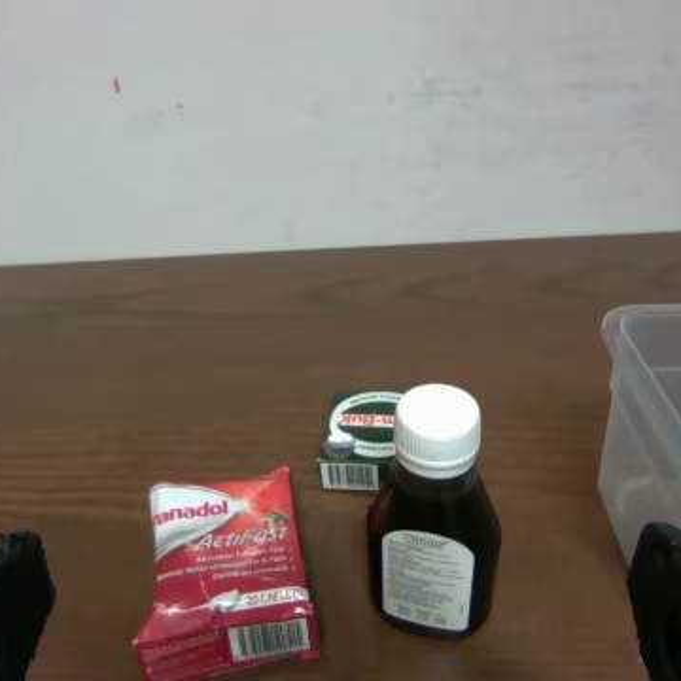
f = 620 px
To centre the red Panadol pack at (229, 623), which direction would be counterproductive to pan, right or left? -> right
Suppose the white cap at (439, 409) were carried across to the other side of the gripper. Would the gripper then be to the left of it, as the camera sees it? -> no
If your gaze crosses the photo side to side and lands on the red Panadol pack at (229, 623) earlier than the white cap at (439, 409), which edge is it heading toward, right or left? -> right
